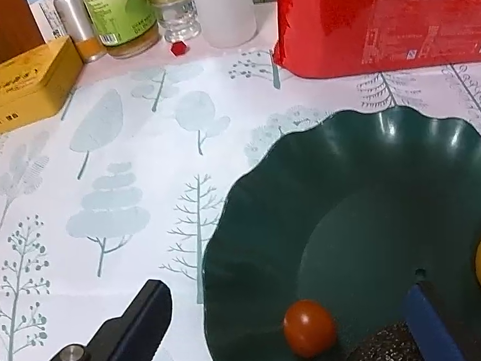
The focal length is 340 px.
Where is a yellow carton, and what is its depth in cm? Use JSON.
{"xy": [24, 90], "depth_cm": 27.4}
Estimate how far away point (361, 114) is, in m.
0.23
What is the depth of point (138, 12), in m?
0.32
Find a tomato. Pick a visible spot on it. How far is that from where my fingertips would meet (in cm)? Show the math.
Where the fingertips would meet: pixel (284, 283), depth ≈ 13.1 cm
Tomato: pixel (309, 328), depth ≈ 15.8 cm
Forward = object depth − fingertip depth = 15.8 − 13.1 = 2.7 cm
Right of the fingertips ≈ 1.2 cm
Down from the fingertips ≈ 3.0 cm
Distance = √(forward² + right² + down²) = √(2.7² + 1.2² + 3.0²) = 4.2 cm
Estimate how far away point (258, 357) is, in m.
0.16
